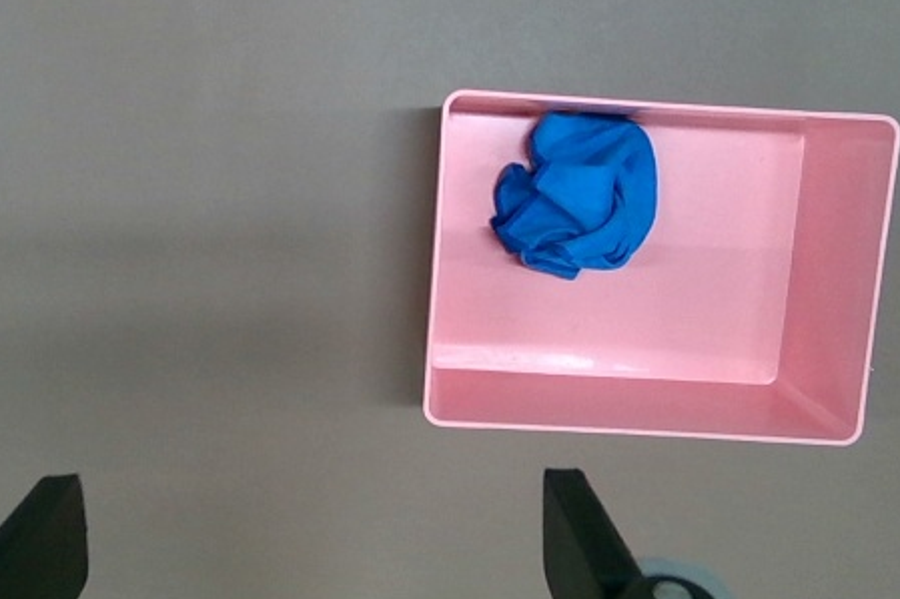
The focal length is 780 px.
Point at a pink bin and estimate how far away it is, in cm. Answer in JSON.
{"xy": [642, 321], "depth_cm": 65.9}
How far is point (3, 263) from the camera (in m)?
0.66
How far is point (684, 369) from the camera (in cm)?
66.4
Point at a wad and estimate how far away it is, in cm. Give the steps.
Location: (580, 195)
Edges: (493, 191), (655, 199)
Span in the image = sqrt((655 - 493)**2 + (199 - 191)**2) = 162 px
Real span ~ 13.0 cm
Distance from the camera = focal length * real span / span in the image = 780 * 13.0 / 162 = 62.6 cm
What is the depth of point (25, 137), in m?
0.64
